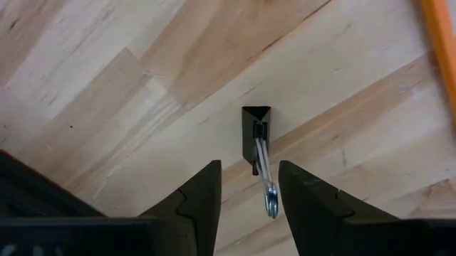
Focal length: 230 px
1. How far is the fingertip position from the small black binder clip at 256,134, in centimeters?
2.3 cm from the fingertips.
